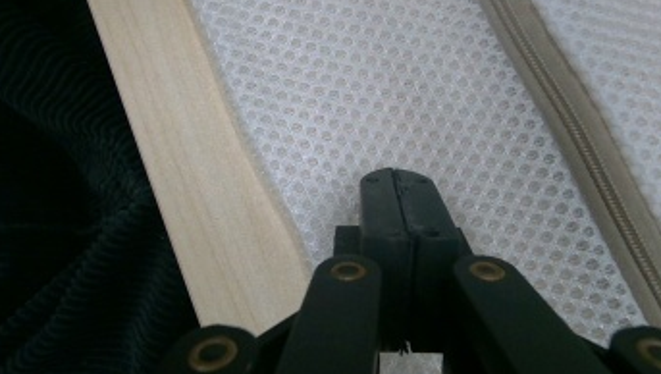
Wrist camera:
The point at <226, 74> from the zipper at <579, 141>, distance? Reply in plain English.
The distance is about 3.9 in.

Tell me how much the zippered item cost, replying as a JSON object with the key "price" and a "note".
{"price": null, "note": "The price can't be told from the photo."}

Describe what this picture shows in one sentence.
A closed black gripper is held over white mesh fabric with a beige-grey zipper on the right, next to a pale wooden strip and dark ribbed cloth on the left.

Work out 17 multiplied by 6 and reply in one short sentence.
17 multiplied by 6 is 102.

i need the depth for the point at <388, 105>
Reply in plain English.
4.5 in, roughly.

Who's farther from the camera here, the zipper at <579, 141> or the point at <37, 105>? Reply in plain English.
The point at <37, 105>, it's more distant.

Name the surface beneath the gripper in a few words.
White mesh fabric and pale wood

